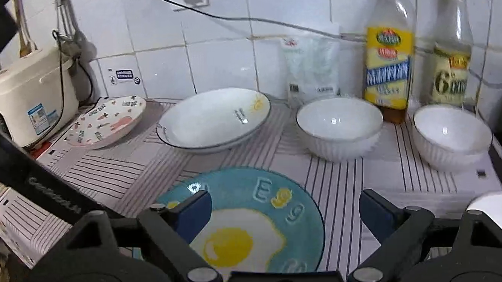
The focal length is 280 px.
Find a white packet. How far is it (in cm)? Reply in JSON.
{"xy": [310, 55], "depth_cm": 45.6}
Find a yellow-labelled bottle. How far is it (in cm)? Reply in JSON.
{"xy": [390, 33], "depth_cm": 37.3}
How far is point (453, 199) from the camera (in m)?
0.293
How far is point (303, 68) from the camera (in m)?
0.463
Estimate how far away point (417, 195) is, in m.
0.309
